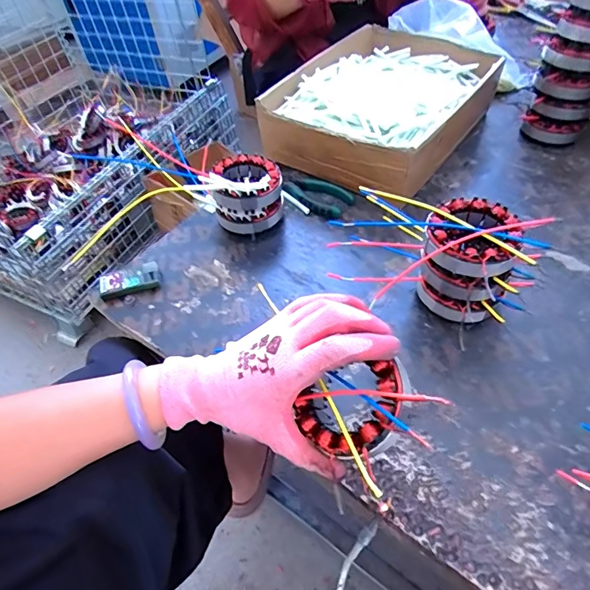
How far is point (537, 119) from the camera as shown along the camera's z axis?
0.628 metres

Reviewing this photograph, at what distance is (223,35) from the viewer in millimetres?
1112

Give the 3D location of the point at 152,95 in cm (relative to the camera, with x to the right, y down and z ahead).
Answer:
(-46.7, -65.1, 139.2)

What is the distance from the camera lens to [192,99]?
124.3 cm

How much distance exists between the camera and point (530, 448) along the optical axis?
359mm

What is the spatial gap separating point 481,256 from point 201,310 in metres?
0.293

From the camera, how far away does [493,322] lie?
440 millimetres

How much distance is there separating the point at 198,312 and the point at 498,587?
360 millimetres

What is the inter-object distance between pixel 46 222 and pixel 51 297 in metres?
0.203

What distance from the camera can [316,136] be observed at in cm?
54.9

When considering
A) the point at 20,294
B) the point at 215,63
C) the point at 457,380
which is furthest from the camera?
the point at 215,63

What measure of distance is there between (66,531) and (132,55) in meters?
1.461

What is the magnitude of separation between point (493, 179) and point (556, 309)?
22.6 cm

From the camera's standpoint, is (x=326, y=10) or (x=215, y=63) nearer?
(x=326, y=10)

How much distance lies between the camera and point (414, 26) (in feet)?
2.333

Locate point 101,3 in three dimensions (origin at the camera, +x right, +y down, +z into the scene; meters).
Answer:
(-0.572, -0.861, 1.259)

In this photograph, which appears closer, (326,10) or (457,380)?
(457,380)

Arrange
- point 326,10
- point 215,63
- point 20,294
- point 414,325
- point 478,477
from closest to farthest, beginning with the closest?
point 478,477 → point 414,325 → point 326,10 → point 20,294 → point 215,63

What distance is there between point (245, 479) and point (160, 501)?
0.344 m

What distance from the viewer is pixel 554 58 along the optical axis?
1.843ft

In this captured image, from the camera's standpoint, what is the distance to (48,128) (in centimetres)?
152.1

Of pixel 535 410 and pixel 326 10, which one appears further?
pixel 326 10

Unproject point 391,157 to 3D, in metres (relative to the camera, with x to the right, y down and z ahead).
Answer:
(0.116, -0.165, 0.512)
